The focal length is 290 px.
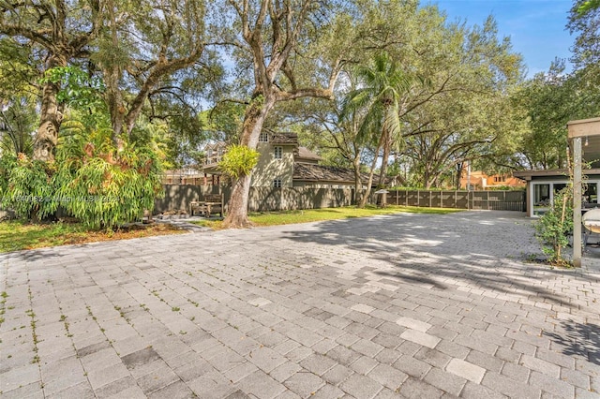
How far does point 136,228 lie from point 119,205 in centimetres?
155

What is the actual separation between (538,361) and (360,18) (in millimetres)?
12636

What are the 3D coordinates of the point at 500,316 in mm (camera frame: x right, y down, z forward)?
(2220, 1295, 3221)

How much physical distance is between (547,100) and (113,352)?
20.9 metres

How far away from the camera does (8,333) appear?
110 inches

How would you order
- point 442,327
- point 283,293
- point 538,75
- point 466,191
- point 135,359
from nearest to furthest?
1. point 135,359
2. point 442,327
3. point 283,293
4. point 538,75
5. point 466,191

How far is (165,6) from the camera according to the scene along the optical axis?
33.2 feet

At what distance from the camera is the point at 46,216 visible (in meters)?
10.1

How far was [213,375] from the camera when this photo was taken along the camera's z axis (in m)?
2.16

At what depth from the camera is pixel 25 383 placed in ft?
6.81

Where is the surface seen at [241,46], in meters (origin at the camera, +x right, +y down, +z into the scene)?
(-2.41, -6.31, 11.96)

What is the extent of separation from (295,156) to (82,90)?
19006 mm

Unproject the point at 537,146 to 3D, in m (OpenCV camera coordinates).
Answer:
(17.32, -3.86, 21.16)

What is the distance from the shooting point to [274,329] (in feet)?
9.46

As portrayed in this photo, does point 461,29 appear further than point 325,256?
Yes

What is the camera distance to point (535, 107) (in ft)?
53.8

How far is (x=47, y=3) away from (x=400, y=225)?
14.5m

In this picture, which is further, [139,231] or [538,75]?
[538,75]

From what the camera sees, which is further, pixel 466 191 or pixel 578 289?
pixel 466 191

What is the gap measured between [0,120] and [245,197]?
64.1 feet

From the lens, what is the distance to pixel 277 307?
3.43 m

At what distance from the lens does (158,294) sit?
3.84 m

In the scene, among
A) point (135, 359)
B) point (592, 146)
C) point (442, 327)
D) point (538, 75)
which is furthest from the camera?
point (538, 75)
